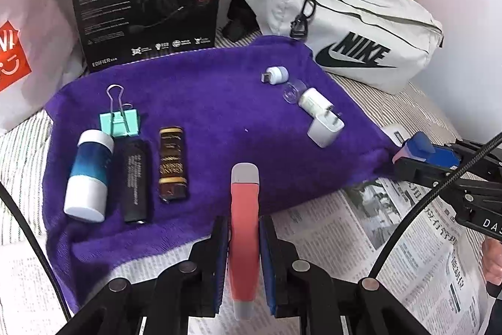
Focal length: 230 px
1. If I poke the black lighter on its right side, will it slide toward the centre of the photo?
No.
2. If this photo were flipped vertically, which side of the teal binder clip would the white charger plug appear on, right or left?
Right.
3. If the image is cropped to the columns between its left edge and the white charger plug's center, is the black lighter's center inside the crop?
Yes.
4. If y coordinates were measured upward from the bottom edge of the photo, which of the black lighter or the teal binder clip would have the smaller y?
The black lighter.
5. Which direction, right or left as seen in the image, should the blue-white bottle at pixel (88, 175) be nudged to get it closer to the brown tube?
Right.
